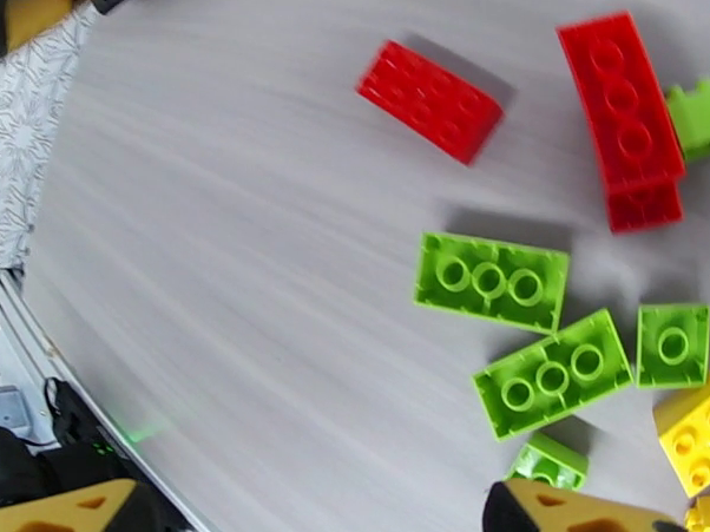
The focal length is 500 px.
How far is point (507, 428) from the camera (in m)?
0.189
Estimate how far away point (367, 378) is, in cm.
24.7
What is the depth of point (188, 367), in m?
0.318
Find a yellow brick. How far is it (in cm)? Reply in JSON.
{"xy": [699, 428], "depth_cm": 13.0}
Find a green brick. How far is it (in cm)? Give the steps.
Location: (510, 284)
Opposite edges: (484, 317), (497, 241)
Apparent size = √((497 - 484)² + (317 - 241)²) = 77 px
Real size ≈ 3.1 cm
Depth = focal length · real size / apparent size = 500 · 3.1 / 77 = 20.1 cm
